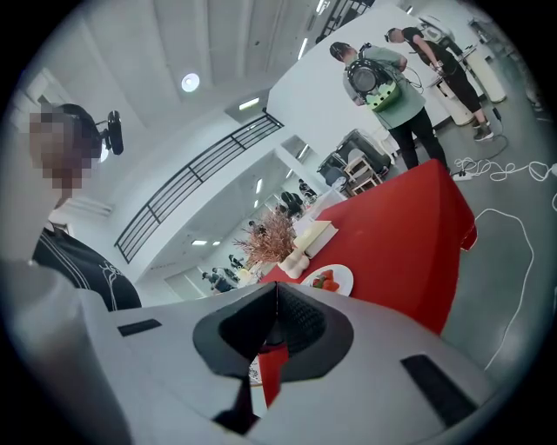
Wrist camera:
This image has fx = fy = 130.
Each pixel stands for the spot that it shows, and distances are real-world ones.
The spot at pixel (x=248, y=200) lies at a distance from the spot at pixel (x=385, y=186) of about 456 cm.
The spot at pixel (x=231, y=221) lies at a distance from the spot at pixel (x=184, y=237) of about 174 cm.
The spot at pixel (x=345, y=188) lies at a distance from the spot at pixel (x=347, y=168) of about 42 cm.
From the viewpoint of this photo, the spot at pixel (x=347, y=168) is 200 cm away.
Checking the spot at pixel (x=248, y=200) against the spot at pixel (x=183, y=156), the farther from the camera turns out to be the spot at pixel (x=248, y=200).
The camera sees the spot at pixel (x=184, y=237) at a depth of 339 cm.
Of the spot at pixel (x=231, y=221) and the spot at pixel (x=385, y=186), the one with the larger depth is the spot at pixel (x=231, y=221).
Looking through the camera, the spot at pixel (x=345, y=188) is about 230 cm away.
